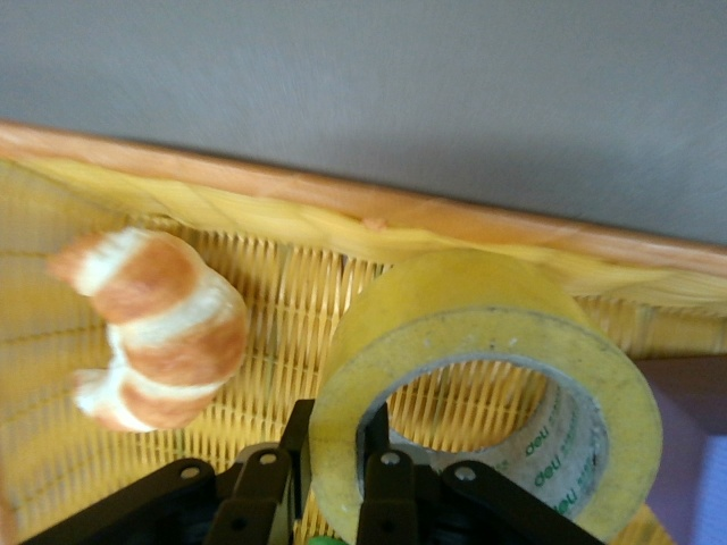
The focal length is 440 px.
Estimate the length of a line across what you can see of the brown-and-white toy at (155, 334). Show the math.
Physical size: about 9.2 cm
Edge pixels: (136, 228), (173, 428)
Apparent size = sqrt((173 - 136)^2 + (428 - 228)^2) = 203 px
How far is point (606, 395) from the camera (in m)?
0.121
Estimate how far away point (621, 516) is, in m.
0.137
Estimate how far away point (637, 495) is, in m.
0.133
